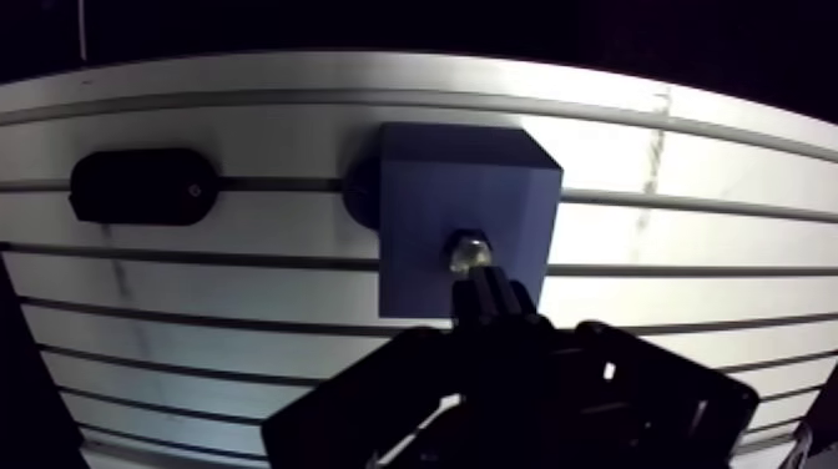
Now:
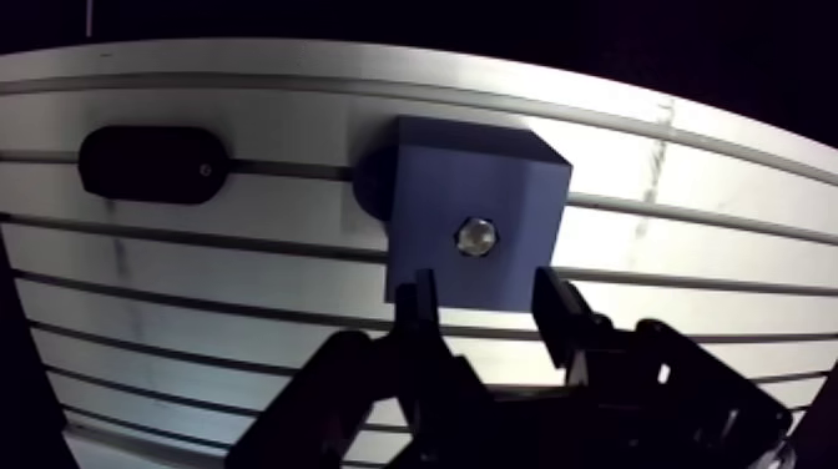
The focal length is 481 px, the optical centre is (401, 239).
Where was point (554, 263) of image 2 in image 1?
[551, 262]
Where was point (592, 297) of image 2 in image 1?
[597, 292]
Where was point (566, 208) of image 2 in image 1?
[561, 206]
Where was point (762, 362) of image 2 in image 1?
[775, 345]
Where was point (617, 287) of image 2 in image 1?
[623, 280]
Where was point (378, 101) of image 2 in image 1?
[363, 109]
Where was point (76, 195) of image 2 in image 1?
[71, 221]
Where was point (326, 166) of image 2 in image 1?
[316, 179]
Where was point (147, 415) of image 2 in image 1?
[161, 430]
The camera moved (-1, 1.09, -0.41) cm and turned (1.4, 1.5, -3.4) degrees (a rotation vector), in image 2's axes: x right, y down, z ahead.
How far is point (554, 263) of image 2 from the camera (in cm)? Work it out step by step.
In image 1: (551, 262)
Lens distortion: small
Without the rotation = (551, 262) rotated by (-1.4, -1.5, 3.4) degrees = (536, 282)
Disparity in y = 282 - 263 = 19 px
Pixels from centre = 282 - 239 = 43 px
Depth = (focal length * move down - pixels from centre * move ahead) / disparity = (481 * 1.09 - 43 * (-0.41)) / 19 = (524.29 - (-17.63)) / 19 = 541.92 / 19 = 28.5 cm
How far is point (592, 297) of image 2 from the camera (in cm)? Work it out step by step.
In image 1: (597, 292)
Lens distortion: too large to triangulate
Depth by eye: about 30.2 cm
